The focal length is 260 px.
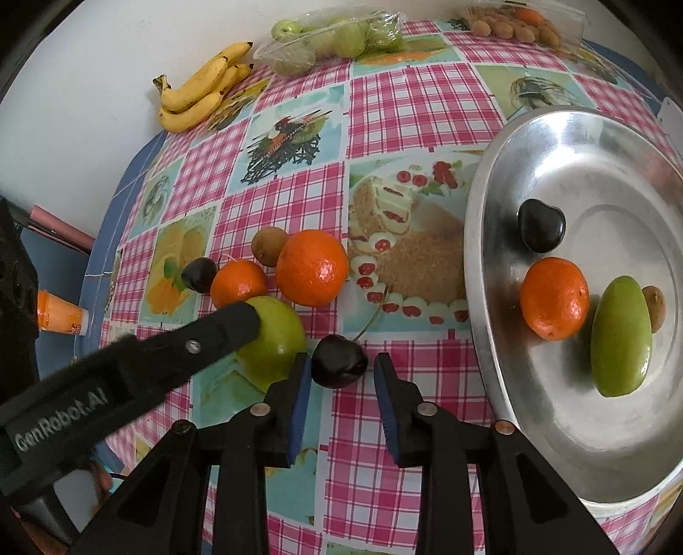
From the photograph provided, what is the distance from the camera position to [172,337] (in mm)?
79

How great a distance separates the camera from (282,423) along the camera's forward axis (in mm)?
73

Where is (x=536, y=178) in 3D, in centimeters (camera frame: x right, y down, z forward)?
(11.6, -6.8, 11.1)

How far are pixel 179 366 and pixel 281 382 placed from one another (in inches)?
1.56

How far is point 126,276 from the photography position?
0.280m

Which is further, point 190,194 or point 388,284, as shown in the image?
point 190,194

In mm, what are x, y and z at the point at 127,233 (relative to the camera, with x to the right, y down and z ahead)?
(-352, -100, 320)

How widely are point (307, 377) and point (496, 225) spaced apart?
0.112m

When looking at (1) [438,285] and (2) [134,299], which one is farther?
(2) [134,299]

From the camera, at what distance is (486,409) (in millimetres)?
103

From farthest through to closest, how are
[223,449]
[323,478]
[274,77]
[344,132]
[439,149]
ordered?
[274,77]
[344,132]
[439,149]
[323,478]
[223,449]

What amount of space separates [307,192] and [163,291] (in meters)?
0.177

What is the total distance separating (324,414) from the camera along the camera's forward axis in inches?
5.21

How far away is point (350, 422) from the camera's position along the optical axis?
0.126 metres

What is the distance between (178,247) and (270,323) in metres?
0.181

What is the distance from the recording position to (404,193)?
5.84 inches

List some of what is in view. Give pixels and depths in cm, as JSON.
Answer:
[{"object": "checked tablecloth", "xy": [384, 107], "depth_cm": 17.5}, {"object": "metal plate", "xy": [491, 239], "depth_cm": 10.1}, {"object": "dark cherry", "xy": [340, 361], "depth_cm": 11.9}]

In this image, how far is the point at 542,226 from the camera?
95mm
